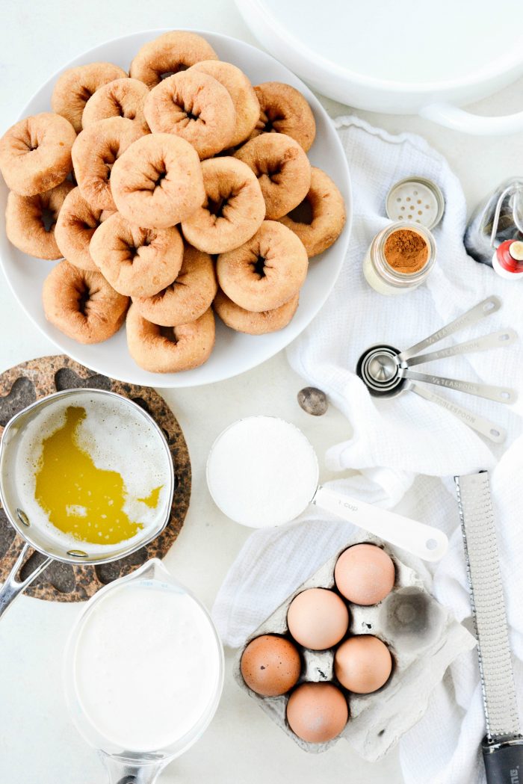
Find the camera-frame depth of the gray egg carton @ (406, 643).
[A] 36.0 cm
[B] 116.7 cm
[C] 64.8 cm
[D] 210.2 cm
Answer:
C
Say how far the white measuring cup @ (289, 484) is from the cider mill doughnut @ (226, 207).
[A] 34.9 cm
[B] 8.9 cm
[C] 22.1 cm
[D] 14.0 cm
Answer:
C
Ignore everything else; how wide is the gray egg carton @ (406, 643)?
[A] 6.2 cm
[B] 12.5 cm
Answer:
B
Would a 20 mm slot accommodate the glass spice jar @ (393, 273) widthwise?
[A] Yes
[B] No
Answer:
B
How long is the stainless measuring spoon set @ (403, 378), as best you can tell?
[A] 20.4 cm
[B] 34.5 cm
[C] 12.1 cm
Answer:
C
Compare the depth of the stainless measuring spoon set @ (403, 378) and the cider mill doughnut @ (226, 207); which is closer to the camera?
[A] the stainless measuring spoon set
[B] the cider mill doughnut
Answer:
B
